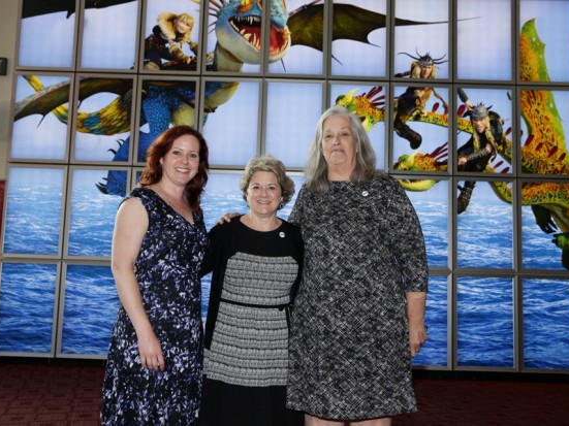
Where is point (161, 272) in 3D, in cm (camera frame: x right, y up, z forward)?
(-45, -22, 195)

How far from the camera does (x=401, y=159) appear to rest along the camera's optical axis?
20.1 ft

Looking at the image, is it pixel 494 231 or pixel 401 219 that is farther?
pixel 494 231

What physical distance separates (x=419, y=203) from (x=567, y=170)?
1.77m

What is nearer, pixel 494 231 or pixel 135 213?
pixel 135 213

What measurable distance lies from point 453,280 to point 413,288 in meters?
4.06

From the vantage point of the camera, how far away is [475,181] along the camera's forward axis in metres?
6.08

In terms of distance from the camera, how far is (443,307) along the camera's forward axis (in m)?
5.93

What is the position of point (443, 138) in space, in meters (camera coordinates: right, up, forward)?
(1.87, 0.87, 6.16)

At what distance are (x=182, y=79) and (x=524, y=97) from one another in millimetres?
4042

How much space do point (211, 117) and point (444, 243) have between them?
309cm

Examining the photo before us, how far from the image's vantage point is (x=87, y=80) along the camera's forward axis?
6.24 m

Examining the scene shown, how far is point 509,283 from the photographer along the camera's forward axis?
5.97 metres

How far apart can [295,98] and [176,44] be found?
5.13 ft

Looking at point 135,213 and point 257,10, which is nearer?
point 135,213

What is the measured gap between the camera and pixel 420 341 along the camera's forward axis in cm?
215

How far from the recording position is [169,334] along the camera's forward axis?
1.95m

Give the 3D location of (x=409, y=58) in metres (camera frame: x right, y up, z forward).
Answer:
(1.49, 1.85, 6.24)

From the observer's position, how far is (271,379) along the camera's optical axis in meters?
2.11

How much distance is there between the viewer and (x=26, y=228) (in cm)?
607

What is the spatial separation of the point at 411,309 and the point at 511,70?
5.06 m
